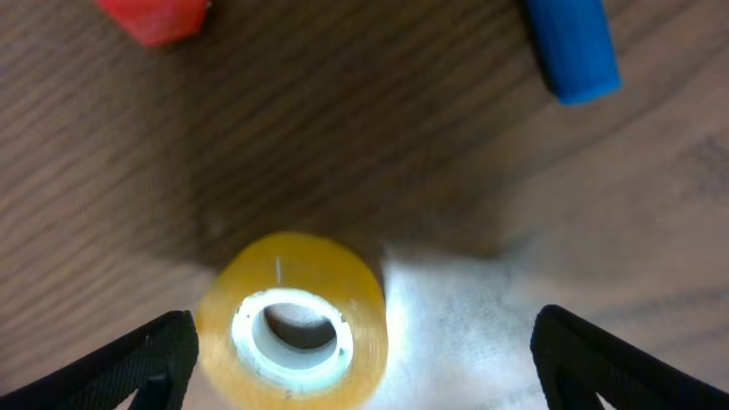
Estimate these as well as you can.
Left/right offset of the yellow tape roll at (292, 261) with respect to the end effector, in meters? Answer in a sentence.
I need to move sideways to line up with the yellow tape roll at (292, 261), and the move is 0.020 m left.
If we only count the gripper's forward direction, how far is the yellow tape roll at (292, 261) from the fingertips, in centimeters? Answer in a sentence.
The remaining forward travel before the fingers are even with the yellow tape roll at (292, 261) is 1.7 cm.
